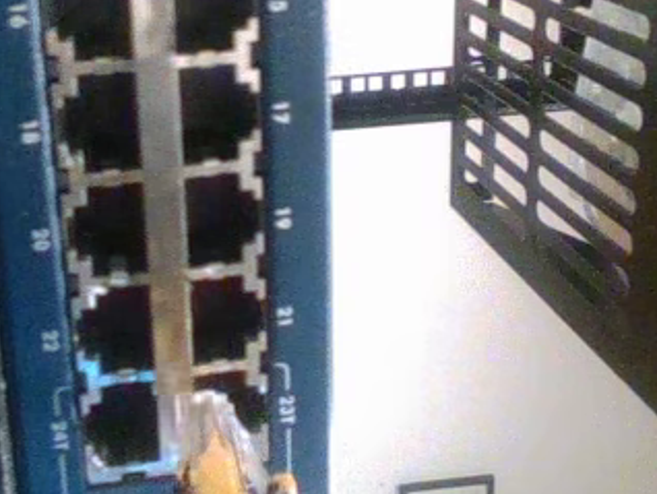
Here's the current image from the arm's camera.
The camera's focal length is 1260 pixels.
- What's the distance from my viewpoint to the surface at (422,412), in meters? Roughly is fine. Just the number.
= 3.5
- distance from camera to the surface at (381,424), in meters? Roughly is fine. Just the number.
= 3.5
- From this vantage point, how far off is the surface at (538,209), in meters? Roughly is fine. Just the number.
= 0.5
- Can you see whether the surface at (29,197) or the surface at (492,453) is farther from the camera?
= surface at (492,453)
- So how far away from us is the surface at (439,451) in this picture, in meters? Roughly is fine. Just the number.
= 3.6
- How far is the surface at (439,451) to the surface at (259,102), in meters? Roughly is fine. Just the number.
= 3.5
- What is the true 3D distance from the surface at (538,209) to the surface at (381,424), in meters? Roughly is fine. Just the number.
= 3.0
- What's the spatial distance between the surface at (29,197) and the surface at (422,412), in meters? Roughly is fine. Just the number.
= 3.4
